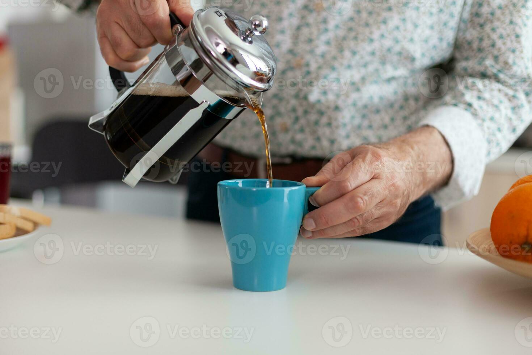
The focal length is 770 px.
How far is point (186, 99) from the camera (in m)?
0.734
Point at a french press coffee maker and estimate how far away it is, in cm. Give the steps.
Location: (186, 94)
Edges: (119, 159), (266, 19)
Span in pixels = √((266 − 119)² + (159 − 19)²) = 203 px
Physical span ≈ 19.6 cm
Distance from the camera = focal length × physical span / span in pixels = 770 × 19.6 / 203 = 74.3 cm
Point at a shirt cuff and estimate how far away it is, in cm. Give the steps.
Location: (461, 152)
Edges: (455, 106), (463, 201)
Span in pixels = √((463 − 455)² + (201 − 106)²) = 95 px
Physical span ≈ 11.3 cm
Distance from the camera = focal length × physical span / span in pixels = 770 × 11.3 / 95 = 91.6 cm
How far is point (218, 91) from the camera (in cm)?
71.9
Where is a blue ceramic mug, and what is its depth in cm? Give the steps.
Location: (261, 229)
Edges: (256, 290), (265, 179)
Span in pixels = √((265 − 256)² + (290 − 179)²) = 111 px
Physical span ≈ 10.5 cm
Distance from the camera = focal length × physical span / span in pixels = 770 × 10.5 / 111 = 72.8 cm
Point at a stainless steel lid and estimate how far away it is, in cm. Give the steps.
Location: (235, 47)
Edges: (195, 12), (273, 81)
Span in pixels = √((273 − 195)² + (81 − 12)²) = 104 px
Physical span ≈ 9.3 cm
Distance from the camera = focal length × physical span / span in pixels = 770 × 9.3 / 104 = 68.9 cm
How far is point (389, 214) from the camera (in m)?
0.804
